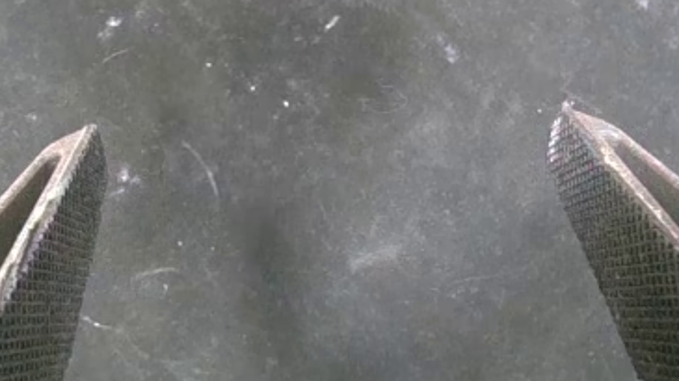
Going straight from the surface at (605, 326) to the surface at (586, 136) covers 15.0 centimetres.
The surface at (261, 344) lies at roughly 21.1 centimetres from the camera.
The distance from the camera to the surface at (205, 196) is 21.0 centimetres.
